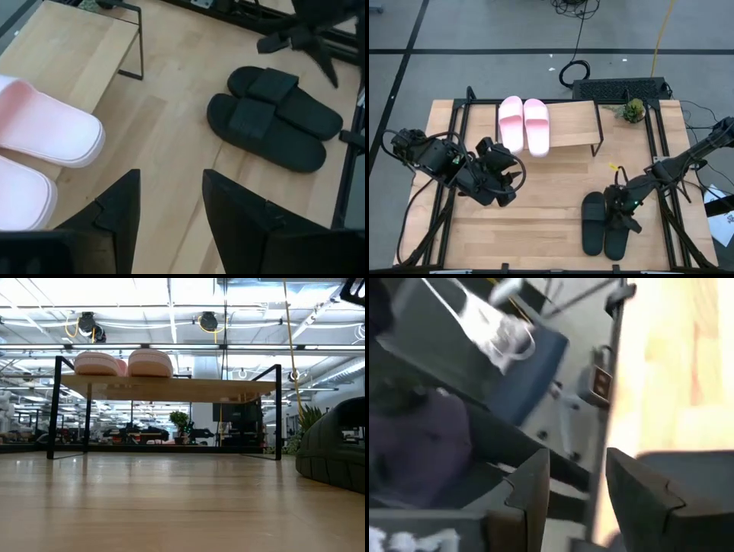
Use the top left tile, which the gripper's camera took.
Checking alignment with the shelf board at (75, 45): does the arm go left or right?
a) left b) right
a
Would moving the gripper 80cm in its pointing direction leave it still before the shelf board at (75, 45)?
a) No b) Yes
a
